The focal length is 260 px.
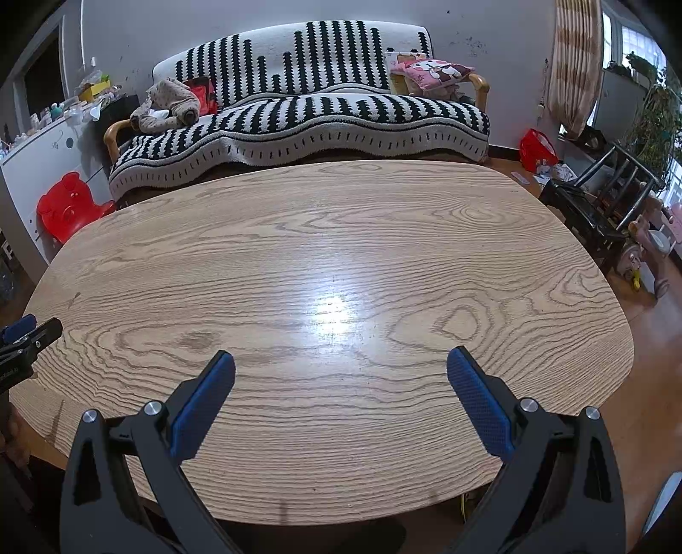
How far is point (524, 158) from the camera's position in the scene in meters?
1.551

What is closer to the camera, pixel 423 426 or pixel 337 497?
pixel 337 497

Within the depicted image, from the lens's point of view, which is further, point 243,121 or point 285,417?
point 243,121

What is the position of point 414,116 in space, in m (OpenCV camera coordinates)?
(0.264, -0.593, 0.787)

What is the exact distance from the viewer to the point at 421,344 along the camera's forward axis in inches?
8.77

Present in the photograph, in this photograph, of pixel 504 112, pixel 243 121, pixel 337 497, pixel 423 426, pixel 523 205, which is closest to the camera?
pixel 337 497

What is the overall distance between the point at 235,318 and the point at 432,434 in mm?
211

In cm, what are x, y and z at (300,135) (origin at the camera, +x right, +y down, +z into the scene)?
(-14.3, -49.6, 79.0)

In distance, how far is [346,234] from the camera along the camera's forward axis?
328 mm

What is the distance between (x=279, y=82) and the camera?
3.323 ft

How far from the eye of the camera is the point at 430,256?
29.7 centimetres

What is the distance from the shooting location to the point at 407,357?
21.5 cm

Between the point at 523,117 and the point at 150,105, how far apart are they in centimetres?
246.4

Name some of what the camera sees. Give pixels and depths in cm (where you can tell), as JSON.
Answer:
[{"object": "oval wooden table", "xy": [341, 256], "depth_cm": 30.1}, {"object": "red bag", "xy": [538, 150], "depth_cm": 142.7}, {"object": "dark chair", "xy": [597, 205]}]

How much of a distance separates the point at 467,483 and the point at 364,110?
38.93 inches

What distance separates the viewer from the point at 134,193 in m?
0.801

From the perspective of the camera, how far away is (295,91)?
3.417 feet
